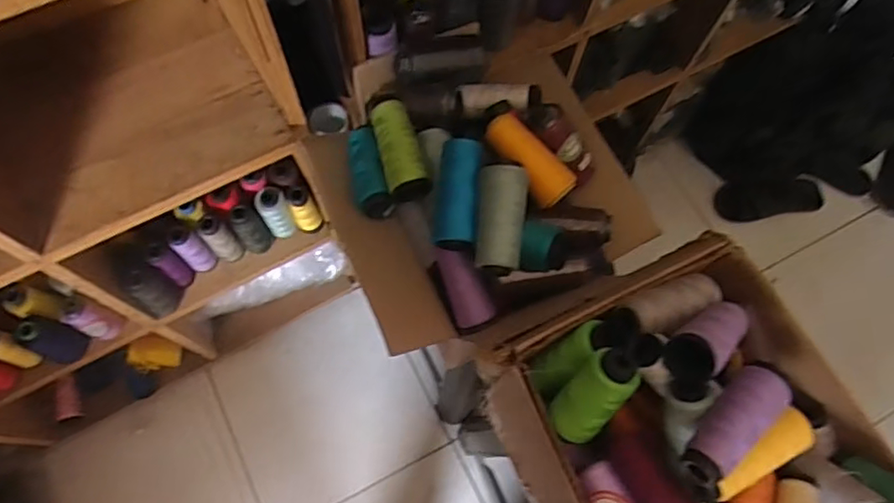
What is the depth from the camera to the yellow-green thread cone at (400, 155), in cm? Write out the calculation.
Edges: (385, 96), (417, 199)
True size parallel to the image plane ≈ 11.9 cm
Apparent size = √((417 - 385)² + (199 - 96)²) = 108 px
Focal length ≈ 590 px
Depth = focal length · true size / apparent size = 590 · 11.9 / 108 = 65.0 cm
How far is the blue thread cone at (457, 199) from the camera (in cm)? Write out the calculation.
Edges: (463, 138), (455, 247)
True size parallel to the image plane ≈ 11.4 cm
Apparent size = √((463 - 455)² + (247 - 138)²) = 109 px
Depth = focal length · true size / apparent size = 590 · 11.4 / 109 = 61.7 cm
